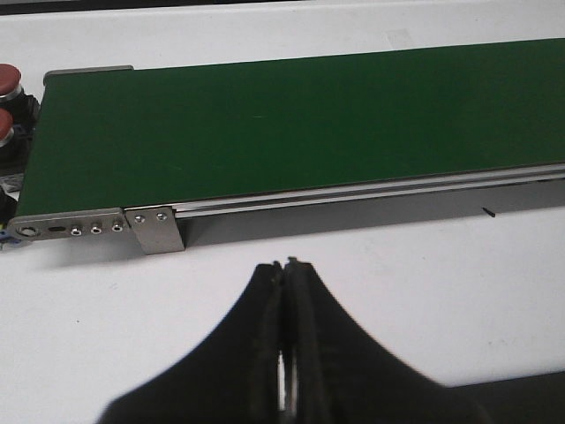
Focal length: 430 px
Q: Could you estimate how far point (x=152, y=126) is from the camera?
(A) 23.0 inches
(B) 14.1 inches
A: (B) 14.1 inches
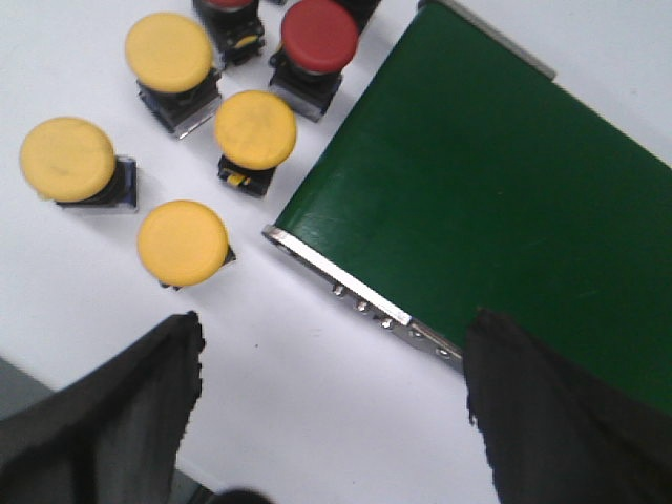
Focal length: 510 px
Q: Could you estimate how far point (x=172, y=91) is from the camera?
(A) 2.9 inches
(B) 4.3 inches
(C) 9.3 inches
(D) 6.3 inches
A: (C) 9.3 inches
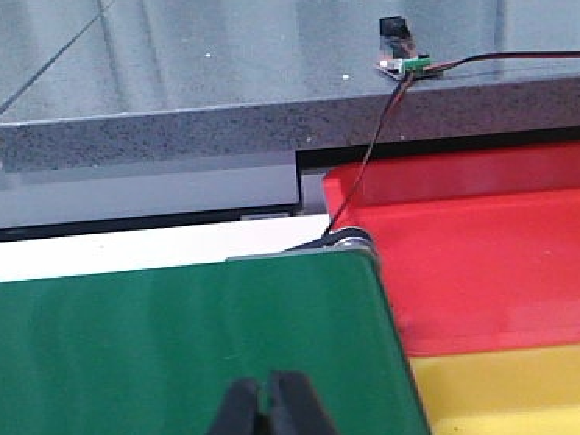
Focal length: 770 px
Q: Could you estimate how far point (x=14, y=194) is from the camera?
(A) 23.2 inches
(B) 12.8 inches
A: (A) 23.2 inches
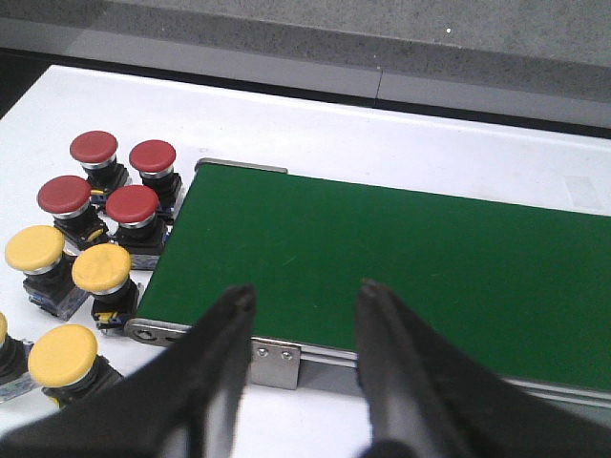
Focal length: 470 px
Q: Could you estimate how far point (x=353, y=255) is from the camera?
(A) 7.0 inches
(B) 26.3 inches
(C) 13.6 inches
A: (C) 13.6 inches
